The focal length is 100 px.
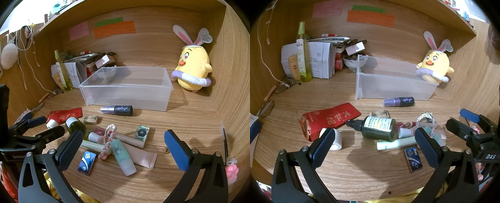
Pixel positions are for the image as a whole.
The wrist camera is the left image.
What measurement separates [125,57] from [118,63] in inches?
2.11

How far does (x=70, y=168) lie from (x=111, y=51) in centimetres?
45.7

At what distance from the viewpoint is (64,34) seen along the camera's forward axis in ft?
1.339

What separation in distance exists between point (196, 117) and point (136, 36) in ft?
1.315

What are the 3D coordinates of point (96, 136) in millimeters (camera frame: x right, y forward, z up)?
(-58, 193, -70)

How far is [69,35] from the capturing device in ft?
1.356

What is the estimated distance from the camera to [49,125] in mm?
205

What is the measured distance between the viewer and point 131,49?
1.336 ft

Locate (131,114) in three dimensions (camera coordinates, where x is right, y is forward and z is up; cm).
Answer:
(2.2, 25.1, -2.9)

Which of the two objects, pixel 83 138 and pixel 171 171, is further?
pixel 83 138

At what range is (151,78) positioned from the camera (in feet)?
1.174

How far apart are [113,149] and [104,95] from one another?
157 mm

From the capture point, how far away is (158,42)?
348 mm

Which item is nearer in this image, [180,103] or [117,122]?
[117,122]

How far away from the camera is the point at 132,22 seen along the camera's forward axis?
316mm

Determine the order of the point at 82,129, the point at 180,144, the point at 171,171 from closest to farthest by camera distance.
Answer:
the point at 180,144 → the point at 171,171 → the point at 82,129

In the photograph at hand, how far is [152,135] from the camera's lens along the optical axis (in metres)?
0.201
